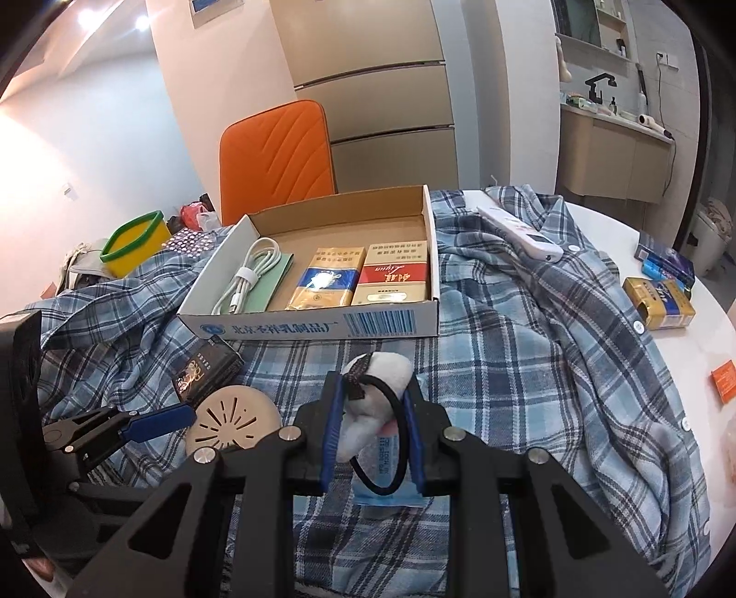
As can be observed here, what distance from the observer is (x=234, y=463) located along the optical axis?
6.6 centimetres

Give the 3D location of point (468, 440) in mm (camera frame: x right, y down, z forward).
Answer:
(30, 40, 74)

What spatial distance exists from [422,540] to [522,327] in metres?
0.155

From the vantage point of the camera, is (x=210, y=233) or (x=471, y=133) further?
(x=471, y=133)

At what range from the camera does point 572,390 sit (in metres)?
0.152

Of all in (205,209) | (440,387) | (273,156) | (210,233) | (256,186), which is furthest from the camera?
(205,209)

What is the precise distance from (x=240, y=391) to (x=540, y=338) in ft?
0.727

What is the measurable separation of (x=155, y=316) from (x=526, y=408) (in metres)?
0.379

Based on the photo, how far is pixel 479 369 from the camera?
18.1cm

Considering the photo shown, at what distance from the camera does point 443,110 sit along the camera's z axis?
773 mm

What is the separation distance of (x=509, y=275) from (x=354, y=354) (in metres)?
0.154

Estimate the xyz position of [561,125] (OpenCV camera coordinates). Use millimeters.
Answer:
(856, -801, 828)

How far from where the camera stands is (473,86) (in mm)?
1048

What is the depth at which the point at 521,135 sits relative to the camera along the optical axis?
2.770 feet

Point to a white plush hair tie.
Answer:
(375, 404)

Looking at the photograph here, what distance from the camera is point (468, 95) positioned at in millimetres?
1094

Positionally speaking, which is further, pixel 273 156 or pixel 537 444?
pixel 273 156

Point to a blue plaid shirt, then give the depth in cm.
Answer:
(528, 368), 17.3 cm

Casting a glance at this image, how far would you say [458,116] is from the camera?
1.193m
